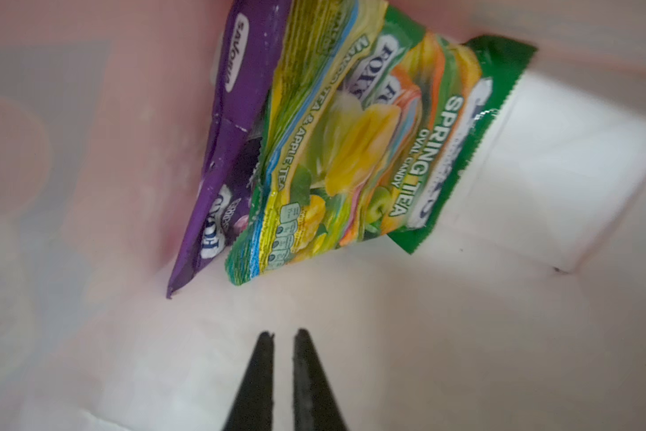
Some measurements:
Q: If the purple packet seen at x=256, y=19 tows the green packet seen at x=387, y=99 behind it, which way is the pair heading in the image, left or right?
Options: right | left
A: left
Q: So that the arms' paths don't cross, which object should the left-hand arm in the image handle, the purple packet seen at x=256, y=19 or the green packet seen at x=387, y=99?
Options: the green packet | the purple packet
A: the purple packet
